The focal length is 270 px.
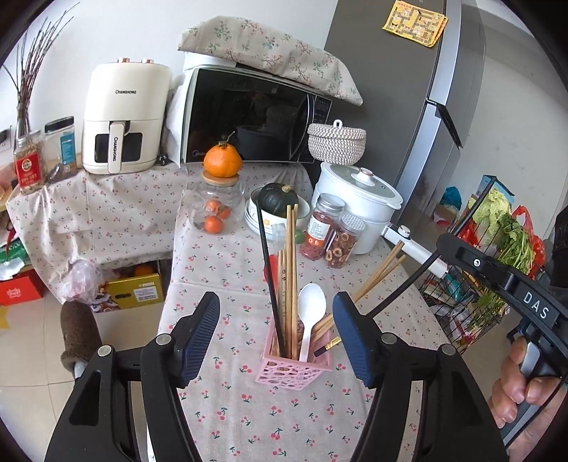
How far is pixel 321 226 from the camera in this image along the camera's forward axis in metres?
0.460

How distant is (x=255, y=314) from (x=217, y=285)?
88 millimetres

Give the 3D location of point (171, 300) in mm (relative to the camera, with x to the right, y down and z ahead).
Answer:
(-180, 103, 333)

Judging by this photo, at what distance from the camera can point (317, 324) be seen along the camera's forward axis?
26.1 cm

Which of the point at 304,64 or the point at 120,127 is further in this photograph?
the point at 304,64

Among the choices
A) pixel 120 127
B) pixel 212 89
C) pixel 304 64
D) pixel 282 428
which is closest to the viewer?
pixel 282 428

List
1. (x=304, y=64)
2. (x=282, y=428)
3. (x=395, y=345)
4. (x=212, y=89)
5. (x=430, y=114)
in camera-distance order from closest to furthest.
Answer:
(x=395, y=345), (x=282, y=428), (x=212, y=89), (x=304, y=64), (x=430, y=114)

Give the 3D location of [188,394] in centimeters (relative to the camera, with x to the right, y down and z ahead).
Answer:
(-11.8, 20.5, 21.9)

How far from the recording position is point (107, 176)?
42.3cm

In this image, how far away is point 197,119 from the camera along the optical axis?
436 mm

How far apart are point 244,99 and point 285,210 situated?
0.307 m

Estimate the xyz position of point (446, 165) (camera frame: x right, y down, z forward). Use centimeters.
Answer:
(88.7, -38.9, 84.0)

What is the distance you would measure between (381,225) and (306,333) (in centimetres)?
37.3

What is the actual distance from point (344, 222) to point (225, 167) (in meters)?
0.275

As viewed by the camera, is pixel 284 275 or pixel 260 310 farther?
pixel 260 310

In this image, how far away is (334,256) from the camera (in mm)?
499

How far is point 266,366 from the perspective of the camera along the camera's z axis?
0.225m

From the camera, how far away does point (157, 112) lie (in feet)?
1.409

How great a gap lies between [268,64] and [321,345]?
59.2 cm

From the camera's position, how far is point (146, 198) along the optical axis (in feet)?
1.683

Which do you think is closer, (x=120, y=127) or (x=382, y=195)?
(x=120, y=127)

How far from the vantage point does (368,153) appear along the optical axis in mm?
741

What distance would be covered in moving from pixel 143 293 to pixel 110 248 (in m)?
0.181
